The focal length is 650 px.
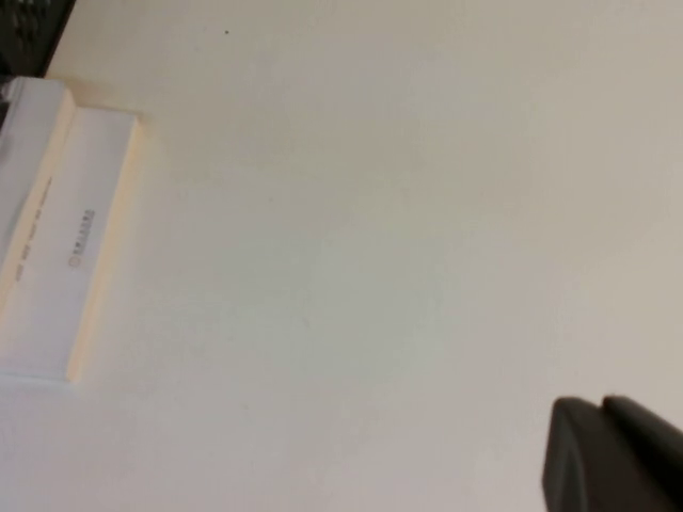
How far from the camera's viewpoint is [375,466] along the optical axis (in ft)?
1.265

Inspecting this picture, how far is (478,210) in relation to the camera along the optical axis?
1.505 feet

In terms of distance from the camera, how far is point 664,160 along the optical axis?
0.488 metres

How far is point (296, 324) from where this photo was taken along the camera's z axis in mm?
415

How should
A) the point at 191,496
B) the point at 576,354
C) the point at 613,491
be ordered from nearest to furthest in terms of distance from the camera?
the point at 613,491 < the point at 191,496 < the point at 576,354

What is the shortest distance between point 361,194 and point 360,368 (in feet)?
0.410

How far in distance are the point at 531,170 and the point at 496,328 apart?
0.127m

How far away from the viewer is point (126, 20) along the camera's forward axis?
494 mm

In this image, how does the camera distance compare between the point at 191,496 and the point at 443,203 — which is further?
the point at 443,203

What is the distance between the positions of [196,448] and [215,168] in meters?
0.191

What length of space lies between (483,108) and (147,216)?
259 mm

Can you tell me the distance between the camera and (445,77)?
0.500m

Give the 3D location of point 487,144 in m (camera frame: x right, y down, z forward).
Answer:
(0.109, -0.093, 0.480)

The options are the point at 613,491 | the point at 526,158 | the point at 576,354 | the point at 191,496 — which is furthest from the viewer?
the point at 526,158

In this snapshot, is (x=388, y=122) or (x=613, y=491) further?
(x=388, y=122)

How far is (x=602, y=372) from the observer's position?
420mm

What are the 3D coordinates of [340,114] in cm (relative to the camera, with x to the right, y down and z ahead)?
(0.1, -11.5, 47.9)

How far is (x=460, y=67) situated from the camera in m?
0.505

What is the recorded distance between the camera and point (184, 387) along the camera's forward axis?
0.393 metres

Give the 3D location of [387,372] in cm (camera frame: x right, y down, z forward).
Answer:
(3.1, 6.5, 40.8)

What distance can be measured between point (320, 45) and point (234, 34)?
0.218 feet

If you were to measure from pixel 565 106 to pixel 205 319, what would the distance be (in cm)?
31.5

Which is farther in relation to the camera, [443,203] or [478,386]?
[443,203]
